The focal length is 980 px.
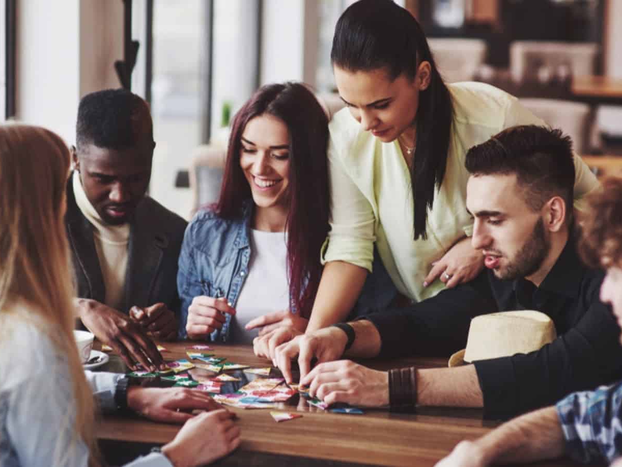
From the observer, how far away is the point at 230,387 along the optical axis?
83.1 inches

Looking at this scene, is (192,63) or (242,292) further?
(192,63)

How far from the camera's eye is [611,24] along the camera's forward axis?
12040mm

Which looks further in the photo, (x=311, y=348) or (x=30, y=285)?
(x=311, y=348)

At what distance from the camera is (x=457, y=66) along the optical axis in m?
10.2

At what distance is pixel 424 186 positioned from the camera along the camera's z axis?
260 cm

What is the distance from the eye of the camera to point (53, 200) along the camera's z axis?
65.1 inches

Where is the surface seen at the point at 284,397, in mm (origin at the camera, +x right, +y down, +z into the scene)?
(-55, 345, 2056)

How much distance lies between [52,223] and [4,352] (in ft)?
0.76

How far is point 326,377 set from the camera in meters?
2.06

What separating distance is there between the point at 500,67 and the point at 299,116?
9.70 m

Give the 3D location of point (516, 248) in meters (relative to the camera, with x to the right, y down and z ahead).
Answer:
(0.47, 0.04, 2.26)

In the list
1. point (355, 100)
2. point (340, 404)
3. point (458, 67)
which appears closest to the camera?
point (340, 404)

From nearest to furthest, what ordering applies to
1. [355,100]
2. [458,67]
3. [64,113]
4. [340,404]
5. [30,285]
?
[30,285]
[340,404]
[355,100]
[64,113]
[458,67]

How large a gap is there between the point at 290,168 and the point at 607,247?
1304 millimetres

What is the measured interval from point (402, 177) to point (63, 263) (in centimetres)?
122

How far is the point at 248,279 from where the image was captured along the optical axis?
9.44ft

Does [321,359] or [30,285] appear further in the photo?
[321,359]

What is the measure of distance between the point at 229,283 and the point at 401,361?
0.71m

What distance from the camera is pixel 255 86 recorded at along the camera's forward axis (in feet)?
22.8

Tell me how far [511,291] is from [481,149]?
360mm

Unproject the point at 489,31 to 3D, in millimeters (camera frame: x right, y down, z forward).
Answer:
(2193, -2489, 12143)

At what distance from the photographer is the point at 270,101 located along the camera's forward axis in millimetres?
2816
